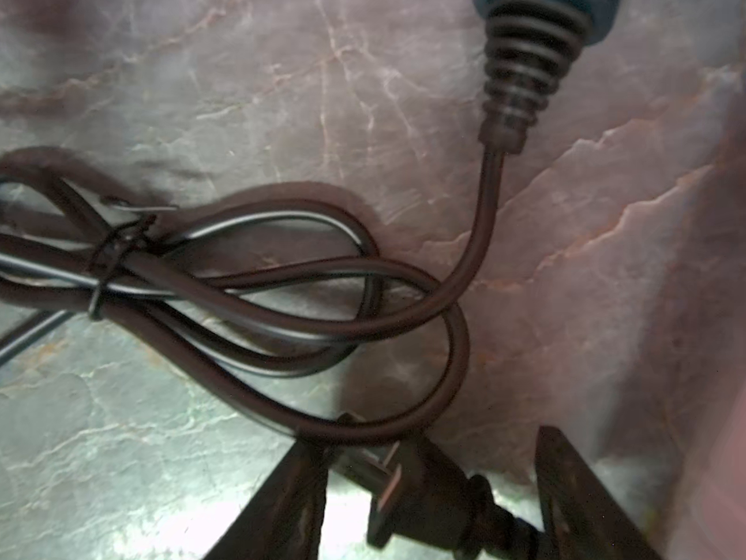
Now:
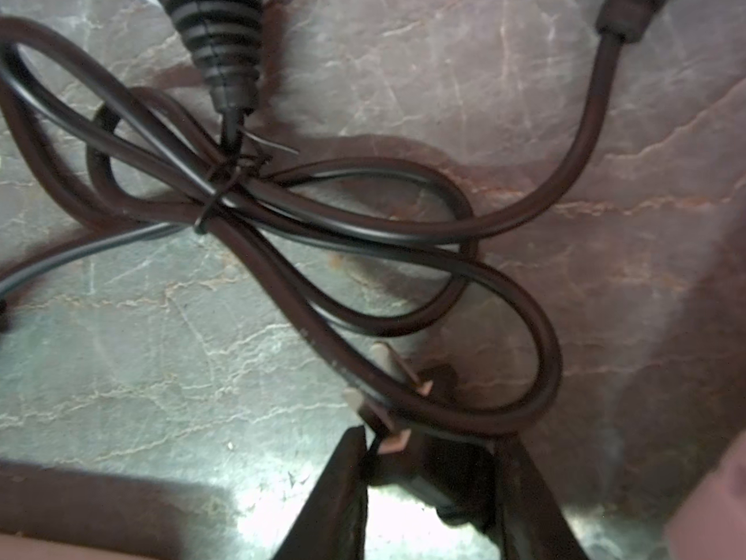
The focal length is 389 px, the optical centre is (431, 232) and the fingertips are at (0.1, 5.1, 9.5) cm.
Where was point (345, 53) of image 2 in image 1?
[155, 136]
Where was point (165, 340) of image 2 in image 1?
out of view
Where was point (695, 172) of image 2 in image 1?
[504, 256]
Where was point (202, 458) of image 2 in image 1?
out of view
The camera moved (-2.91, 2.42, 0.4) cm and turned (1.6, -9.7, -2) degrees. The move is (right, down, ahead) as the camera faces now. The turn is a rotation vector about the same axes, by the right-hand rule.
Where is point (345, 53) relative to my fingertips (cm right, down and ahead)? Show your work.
Match in image 1: (155, 136)
Lens distortion: small
Corrected for the turn = (155, 136) rotated by (-1.6, 9.7, 2) degrees = (248, 148)
Shift in x = 248 − 345 = -97 px
Pixels from centre = 248 − 431 = -183 px
Depth = (focal length × move right − pixels from centre × move ahead) ÷ shift = (389 × (-2.91) − (-183) × 0.4) ÷ (-97) = (-1131.99 − (-73.2)) ÷ (-97) = -1058.79 ÷ (-97) = 10.9 cm
Right of the camera ≈ -2.4 cm
Down from the camera ≈ -4.7 cm
From the fingertips = (right, down, depth) − fingertips = (-2.4, -4.7, 10.9) − (0.1, 5.1, 9.5) = (-2.5, -9.8, 1.4) cm
Would the fingertips close on that exact spot? no
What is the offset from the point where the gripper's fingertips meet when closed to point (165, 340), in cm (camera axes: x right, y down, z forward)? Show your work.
Match in image 1: out of view, so can't triangulate
Depth ≈ 11.5 cm
Right of the camera ≈ -7.9 cm
Down from the camera ≈ 3.0 cm
From the fingertips = (right, down, depth) − fingertips = (-7.9, 3.0, 11.5) − (0.1, 5.1, 9.5) = (-8.0, -2.1, 2.0) cm
Would the fingertips close on that exact spot? no
